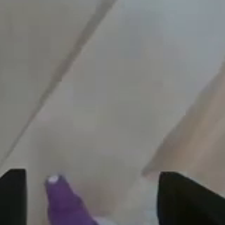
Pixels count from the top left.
Q: Along the viewing direction, how far away is the point at (189, 191)?
A: 9.5 centimeters
Q: What depth would a depth sensor at the camera report for the point at (161, 9)?
A: 14.4 centimeters
Q: For the log: distance between the point at (189, 191) and the point at (118, 4)?
A: 6.7 centimeters
Q: Let me check the distance from the point at (63, 76) to the point at (3, 55).
A: 2.0 centimeters
Q: Tell me the distance from the camera to the point at (118, 4).
A: 13.9 centimeters
